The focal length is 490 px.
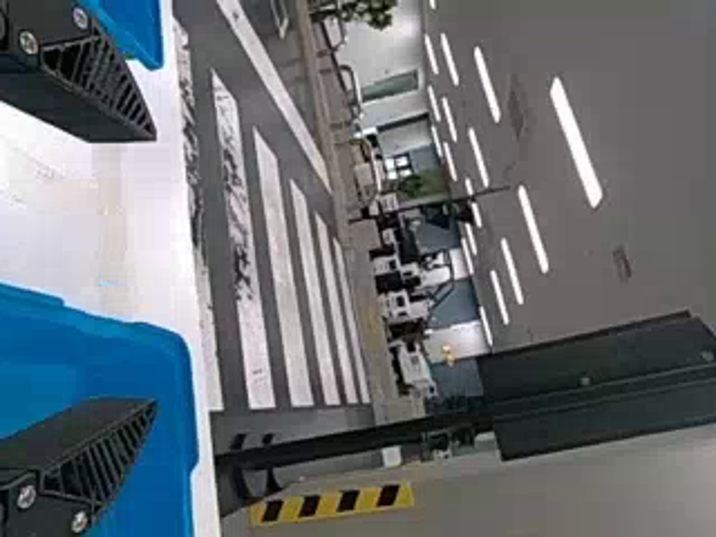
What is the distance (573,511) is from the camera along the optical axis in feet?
6.79

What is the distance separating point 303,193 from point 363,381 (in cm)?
265.5

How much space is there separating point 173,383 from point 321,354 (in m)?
4.02

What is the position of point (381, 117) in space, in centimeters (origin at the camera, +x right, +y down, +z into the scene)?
(38.5, -260.7, 840.3)

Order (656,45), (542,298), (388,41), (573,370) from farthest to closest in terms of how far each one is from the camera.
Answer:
1. (388,41)
2. (542,298)
3. (656,45)
4. (573,370)

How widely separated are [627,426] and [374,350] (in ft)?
18.71

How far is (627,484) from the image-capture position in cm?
206.0

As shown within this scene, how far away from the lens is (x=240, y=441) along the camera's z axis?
7.915ft

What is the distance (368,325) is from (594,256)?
3.51 meters

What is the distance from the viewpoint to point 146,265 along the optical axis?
55.3cm

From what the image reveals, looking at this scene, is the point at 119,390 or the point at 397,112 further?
the point at 397,112

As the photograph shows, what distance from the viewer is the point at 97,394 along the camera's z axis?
0.42 metres

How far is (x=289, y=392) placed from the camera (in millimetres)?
3319

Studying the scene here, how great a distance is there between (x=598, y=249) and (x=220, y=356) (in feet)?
12.36

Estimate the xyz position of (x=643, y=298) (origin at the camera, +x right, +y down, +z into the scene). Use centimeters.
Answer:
(226.6, 24.2, 399.7)

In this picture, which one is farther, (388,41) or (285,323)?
(388,41)

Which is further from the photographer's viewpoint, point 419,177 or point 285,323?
point 419,177

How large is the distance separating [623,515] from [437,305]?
25.849 ft

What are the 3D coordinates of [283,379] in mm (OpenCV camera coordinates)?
(-510, 744, 3241)

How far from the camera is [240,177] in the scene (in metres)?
3.32

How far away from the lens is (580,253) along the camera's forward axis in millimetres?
5198

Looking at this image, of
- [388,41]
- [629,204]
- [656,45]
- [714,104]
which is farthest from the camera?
[388,41]

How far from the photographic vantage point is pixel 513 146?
657.4 centimetres
